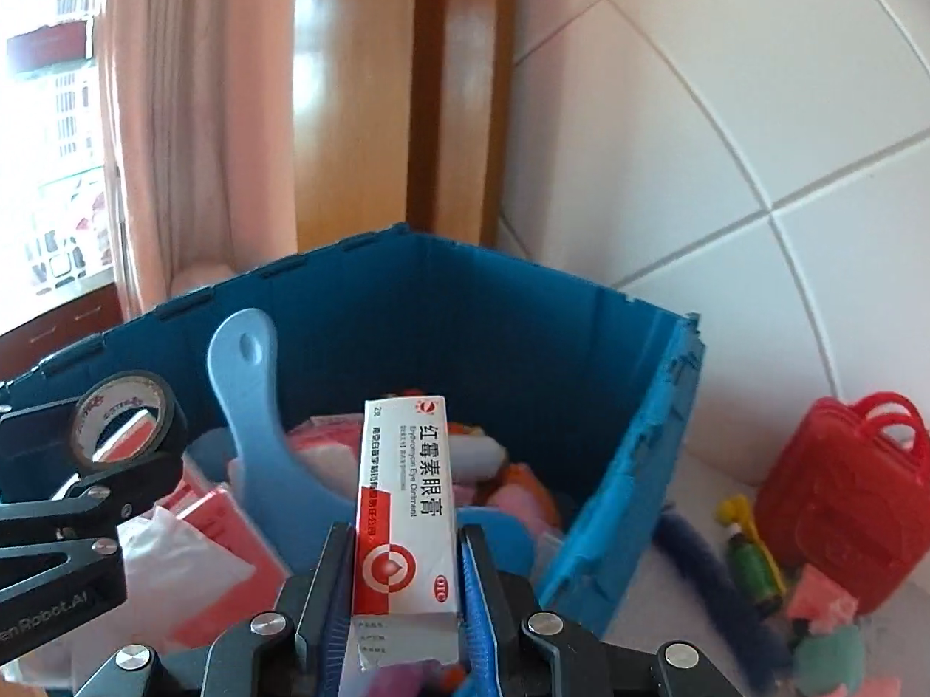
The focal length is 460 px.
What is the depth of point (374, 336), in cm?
58.9
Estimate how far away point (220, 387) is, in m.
0.272
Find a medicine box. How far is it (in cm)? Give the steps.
Pixel: (408, 504)
Edges: (357, 533), (456, 530)
Size in the image = sqrt((456 - 357)^2 + (533 - 530)^2) = 99 px
True size: about 2.5 cm
Distance from the camera = focal length * true size / size in the image = 460 * 2.5 / 99 = 11.6 cm
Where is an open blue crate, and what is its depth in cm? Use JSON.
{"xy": [629, 474], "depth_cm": 21.4}
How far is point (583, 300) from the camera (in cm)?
47.2
